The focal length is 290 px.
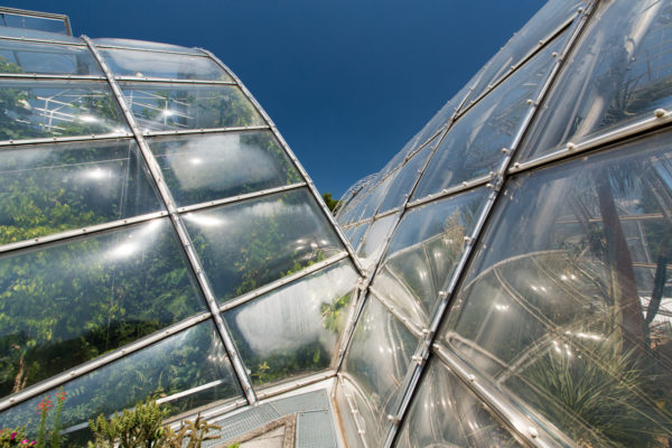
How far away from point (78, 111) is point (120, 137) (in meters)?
0.92

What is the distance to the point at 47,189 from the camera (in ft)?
12.8

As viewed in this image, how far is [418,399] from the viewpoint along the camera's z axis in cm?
242

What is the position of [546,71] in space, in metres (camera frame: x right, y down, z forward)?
(2.16, -1.57, 2.94)

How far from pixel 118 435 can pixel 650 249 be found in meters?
4.05

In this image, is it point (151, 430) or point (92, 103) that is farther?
point (92, 103)

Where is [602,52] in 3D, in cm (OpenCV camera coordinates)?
(224, -145, 241)

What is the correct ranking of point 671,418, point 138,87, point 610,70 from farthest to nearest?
point 138,87, point 610,70, point 671,418

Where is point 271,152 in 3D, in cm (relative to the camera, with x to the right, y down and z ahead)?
(-130, -143, 575)

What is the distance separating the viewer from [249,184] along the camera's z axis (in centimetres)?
511

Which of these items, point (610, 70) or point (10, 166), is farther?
point (10, 166)

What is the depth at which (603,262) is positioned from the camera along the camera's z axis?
163cm

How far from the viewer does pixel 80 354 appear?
322 cm

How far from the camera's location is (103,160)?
14.5ft

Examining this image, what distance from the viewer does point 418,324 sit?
113 inches

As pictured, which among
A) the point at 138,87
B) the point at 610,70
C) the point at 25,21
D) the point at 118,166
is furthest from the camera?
the point at 25,21

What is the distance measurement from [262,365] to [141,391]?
139cm

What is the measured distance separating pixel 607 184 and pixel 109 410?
16.3 ft

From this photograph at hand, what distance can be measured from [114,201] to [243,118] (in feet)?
9.93

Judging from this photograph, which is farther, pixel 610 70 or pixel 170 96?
pixel 170 96

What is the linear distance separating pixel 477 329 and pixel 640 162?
1.43 metres

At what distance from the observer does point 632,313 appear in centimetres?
145

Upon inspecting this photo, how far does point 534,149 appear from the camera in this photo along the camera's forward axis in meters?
2.45
